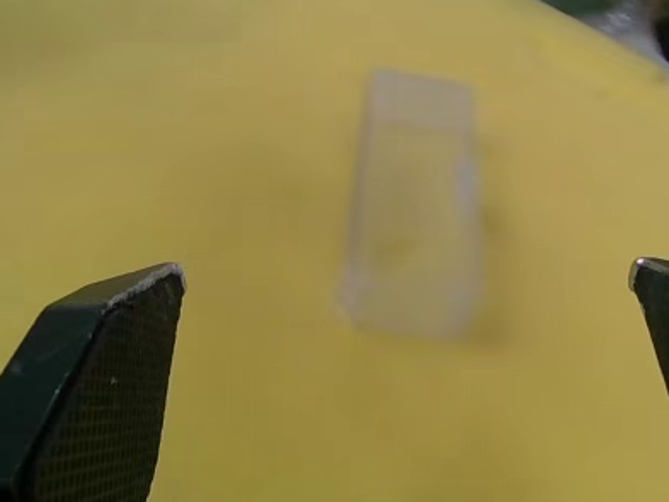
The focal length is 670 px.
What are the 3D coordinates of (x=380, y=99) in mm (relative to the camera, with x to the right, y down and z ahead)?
(18, -57, 247)

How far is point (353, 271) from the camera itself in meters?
0.192

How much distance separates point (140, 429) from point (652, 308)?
7.3 cm

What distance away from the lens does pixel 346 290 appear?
0.616ft

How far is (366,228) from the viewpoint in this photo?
0.204m

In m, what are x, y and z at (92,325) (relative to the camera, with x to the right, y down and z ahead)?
(-0.026, 0.008, 0.071)

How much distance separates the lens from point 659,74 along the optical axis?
29.9 cm

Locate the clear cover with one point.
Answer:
[412, 201]

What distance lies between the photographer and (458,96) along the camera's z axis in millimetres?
255

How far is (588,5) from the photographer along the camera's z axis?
0.356 meters

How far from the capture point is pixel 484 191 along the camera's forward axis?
219mm

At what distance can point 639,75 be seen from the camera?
29.5 centimetres
